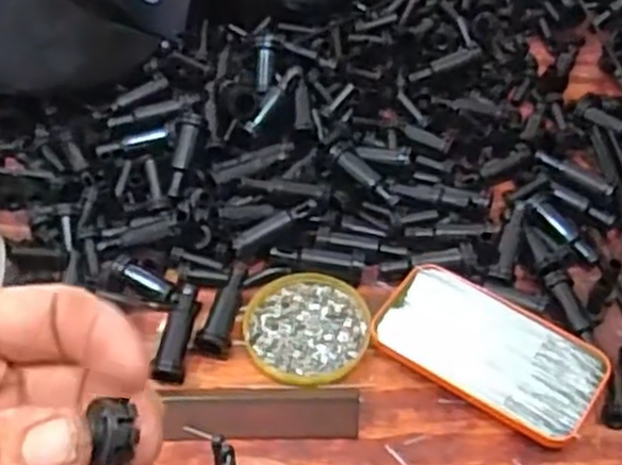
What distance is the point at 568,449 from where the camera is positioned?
1.651 feet

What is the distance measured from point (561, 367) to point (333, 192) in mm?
209

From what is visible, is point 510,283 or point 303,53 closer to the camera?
point 510,283

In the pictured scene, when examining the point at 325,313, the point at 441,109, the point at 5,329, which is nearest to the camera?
the point at 5,329

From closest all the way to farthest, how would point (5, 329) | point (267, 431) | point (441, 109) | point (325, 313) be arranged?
point (5, 329)
point (267, 431)
point (325, 313)
point (441, 109)

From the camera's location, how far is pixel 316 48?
2.338ft

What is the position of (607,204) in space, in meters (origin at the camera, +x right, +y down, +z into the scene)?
(0.223, -0.021, 0.610)

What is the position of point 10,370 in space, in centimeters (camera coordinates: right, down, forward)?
(-9.4, 4.3, 26.0)

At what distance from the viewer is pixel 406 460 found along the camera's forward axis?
497 millimetres

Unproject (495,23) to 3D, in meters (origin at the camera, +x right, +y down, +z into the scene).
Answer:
(0.174, -0.197, 0.767)

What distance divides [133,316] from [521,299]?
268mm

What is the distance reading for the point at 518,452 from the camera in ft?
1.65

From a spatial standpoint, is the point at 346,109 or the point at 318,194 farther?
the point at 346,109

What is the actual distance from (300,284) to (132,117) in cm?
20.5

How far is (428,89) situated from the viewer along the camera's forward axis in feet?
2.28

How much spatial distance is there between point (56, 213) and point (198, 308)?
140 millimetres

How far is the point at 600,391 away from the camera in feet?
1.68

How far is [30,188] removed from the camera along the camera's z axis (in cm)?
63.9

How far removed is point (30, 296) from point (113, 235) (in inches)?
13.85

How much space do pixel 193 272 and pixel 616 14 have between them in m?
0.49

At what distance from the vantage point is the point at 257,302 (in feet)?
1.85

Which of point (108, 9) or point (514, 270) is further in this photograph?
point (108, 9)

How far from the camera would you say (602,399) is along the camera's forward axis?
51.0 centimetres
